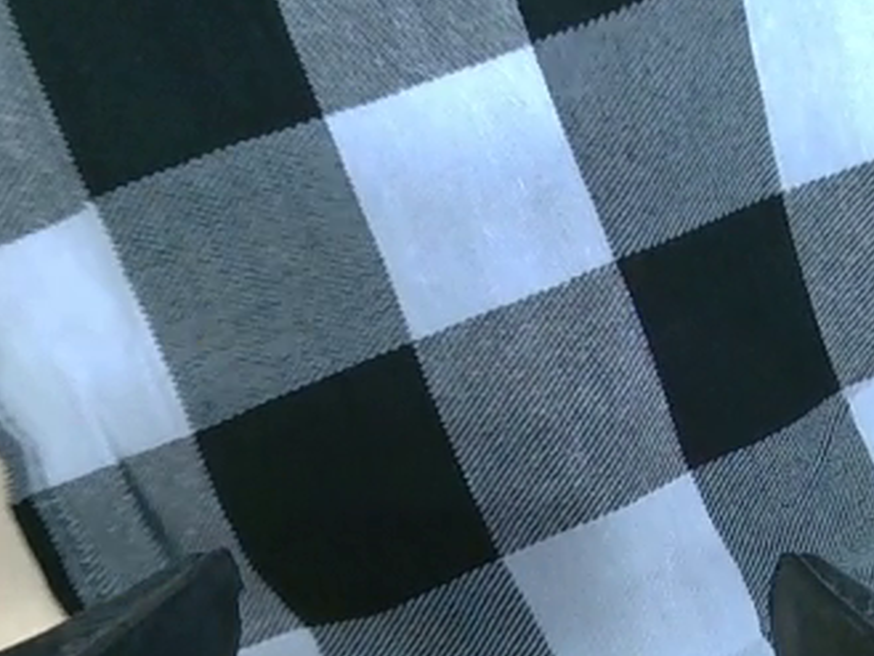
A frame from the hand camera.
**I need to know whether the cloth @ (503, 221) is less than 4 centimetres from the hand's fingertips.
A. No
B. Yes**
A

